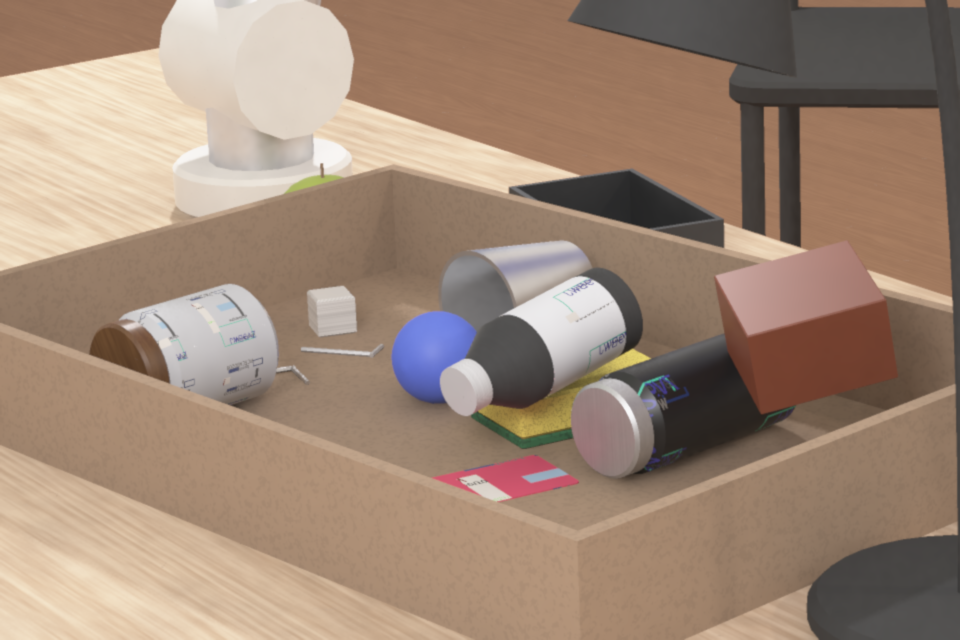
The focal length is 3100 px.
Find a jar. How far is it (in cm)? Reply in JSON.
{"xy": [665, 410], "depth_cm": 174.7}
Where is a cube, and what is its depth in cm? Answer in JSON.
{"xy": [331, 311], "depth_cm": 203.3}
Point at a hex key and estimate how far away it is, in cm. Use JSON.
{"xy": [343, 351], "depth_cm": 200.0}
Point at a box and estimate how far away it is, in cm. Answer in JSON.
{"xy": [806, 326], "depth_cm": 170.9}
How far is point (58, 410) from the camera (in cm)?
181.6
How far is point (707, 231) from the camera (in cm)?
211.5
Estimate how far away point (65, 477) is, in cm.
181.7
